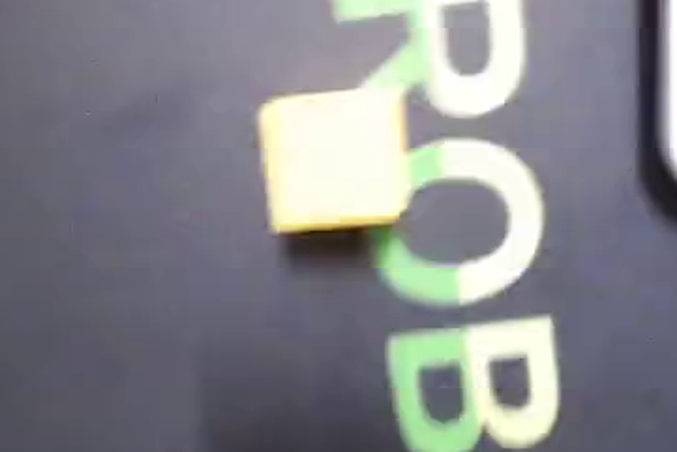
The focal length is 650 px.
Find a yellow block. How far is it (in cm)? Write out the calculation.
Pixel: (334, 147)
Edges: (329, 92), (342, 228)
Size in pixels = √((342 − 329)² + (228 − 92)²) = 137 px
Real size ≈ 2.6 cm
Distance = focal length × real size ÷ size in pixels = 650 × 2.6 ÷ 137 = 12.3 cm
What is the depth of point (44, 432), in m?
0.154
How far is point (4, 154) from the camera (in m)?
0.142
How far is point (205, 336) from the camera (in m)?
0.148
